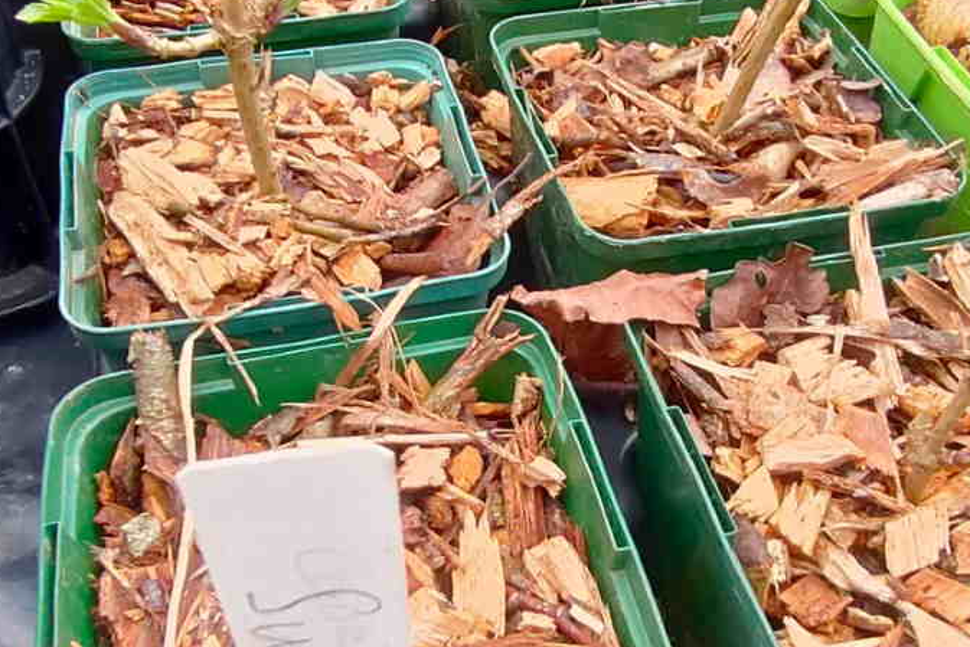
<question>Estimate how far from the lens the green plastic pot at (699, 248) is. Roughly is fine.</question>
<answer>28 cm</answer>
